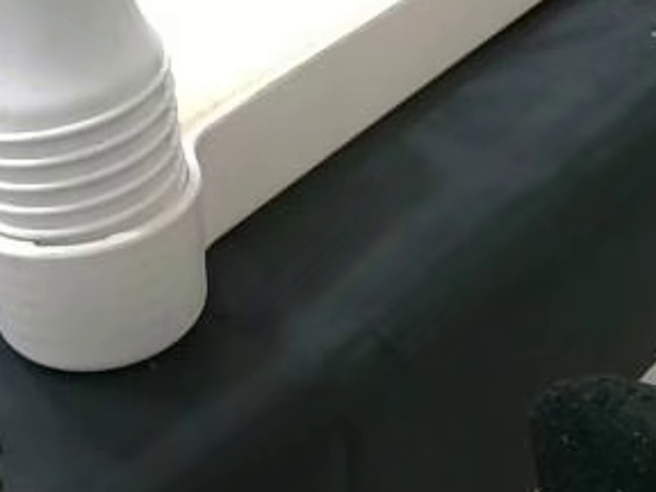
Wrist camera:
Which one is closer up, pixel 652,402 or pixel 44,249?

Pixel 652,402

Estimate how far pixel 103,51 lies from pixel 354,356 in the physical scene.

8.9 cm

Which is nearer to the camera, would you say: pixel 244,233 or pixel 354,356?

Pixel 354,356

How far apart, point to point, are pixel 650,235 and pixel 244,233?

14.0 cm

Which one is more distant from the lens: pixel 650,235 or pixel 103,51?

Pixel 650,235

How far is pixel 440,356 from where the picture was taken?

24.2 cm

